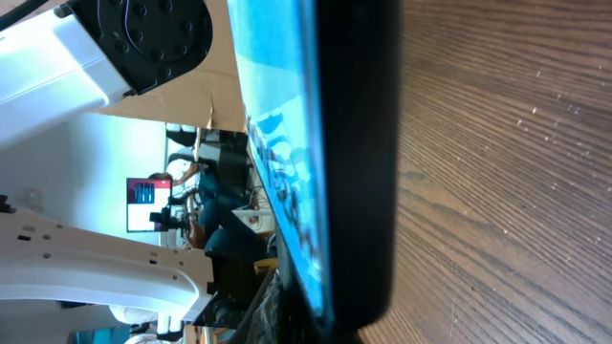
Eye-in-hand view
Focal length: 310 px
less depth (the surface at (400, 307) vs the surface at (17, 320)): The surface at (400, 307).
deeper object, the surface at (127, 144) vs the surface at (478, 324): The surface at (127, 144).
estimated 3D distance, the surface at (478, 324) to the surface at (17, 320): 4290 mm.
lens-to-surface at (234, 108) distance: 825 mm.
